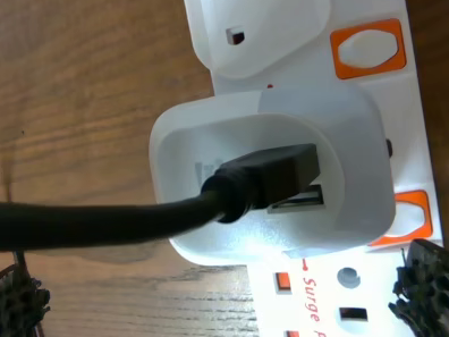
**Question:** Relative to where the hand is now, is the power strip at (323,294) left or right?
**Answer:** Right, I think.

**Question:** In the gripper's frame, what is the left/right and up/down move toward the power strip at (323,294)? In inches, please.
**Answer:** Go 1.6 in right and 1.0 in down.

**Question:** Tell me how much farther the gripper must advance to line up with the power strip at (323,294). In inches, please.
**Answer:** 0.9 in forward.

